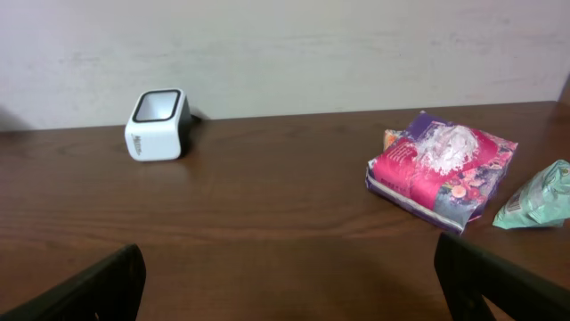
1. What is the depth value of the pink-and-purple packet seen at (443, 194)?
(A) 139.9 cm
(B) 29.7 cm
(C) 64.5 cm
(B) 29.7 cm
2. For alignment with the mint-green packet seen at (537, 208), is a rightward move of the end effector required?
(A) Yes
(B) No
(A) Yes
3. does the tool need to go right to center on the pink-and-purple packet seen at (443, 194)
(A) No
(B) Yes
(B) Yes
4. For this image, determine the depth of the mint-green packet seen at (537, 208).
(A) 44.6 cm
(B) 68.8 cm
(C) 28.9 cm
(C) 28.9 cm
